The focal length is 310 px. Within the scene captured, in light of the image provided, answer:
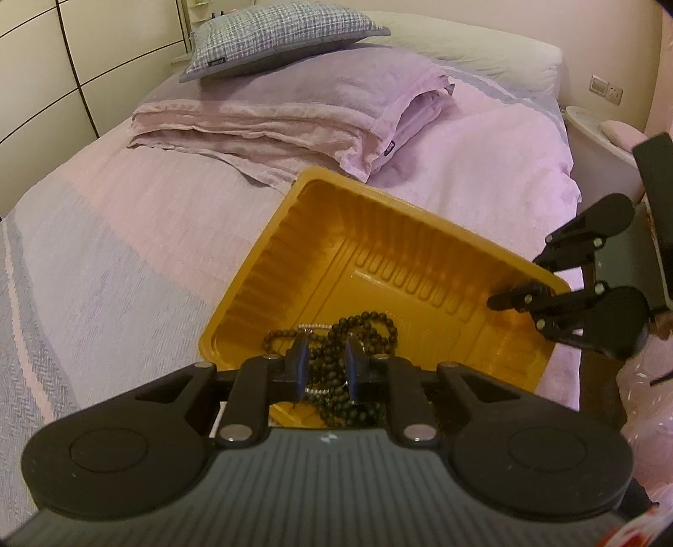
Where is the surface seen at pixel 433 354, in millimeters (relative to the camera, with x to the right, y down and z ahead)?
(92, 79, 260)

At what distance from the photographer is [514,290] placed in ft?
0.708

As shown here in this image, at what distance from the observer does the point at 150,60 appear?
1.539 meters

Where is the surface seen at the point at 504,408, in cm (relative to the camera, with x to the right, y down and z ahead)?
(4.3, 3.5, 6.2)

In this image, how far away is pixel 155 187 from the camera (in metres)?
0.548

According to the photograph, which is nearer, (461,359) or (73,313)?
(461,359)

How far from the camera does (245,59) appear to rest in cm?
48.1

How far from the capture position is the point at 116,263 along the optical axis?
0.406 meters

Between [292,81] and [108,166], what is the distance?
22.16 inches

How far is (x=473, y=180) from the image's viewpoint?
47.5cm

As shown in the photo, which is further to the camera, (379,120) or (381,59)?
(381,59)

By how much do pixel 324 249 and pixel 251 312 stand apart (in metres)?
0.097

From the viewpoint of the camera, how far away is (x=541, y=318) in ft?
0.598

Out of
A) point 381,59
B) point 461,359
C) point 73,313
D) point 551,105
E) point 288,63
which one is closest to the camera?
point 461,359

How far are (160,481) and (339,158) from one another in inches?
17.46

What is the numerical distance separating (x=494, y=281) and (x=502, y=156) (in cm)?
41.6

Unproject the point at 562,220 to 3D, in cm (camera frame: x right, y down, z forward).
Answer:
(38.2, -7.3, 40.5)

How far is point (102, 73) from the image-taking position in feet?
4.241

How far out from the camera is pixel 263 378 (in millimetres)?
85

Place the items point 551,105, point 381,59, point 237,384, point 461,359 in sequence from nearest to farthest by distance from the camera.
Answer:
point 237,384 < point 461,359 < point 381,59 < point 551,105

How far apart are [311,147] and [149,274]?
31.0cm

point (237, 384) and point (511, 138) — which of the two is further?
point (511, 138)

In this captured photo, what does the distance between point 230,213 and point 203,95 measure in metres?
0.302
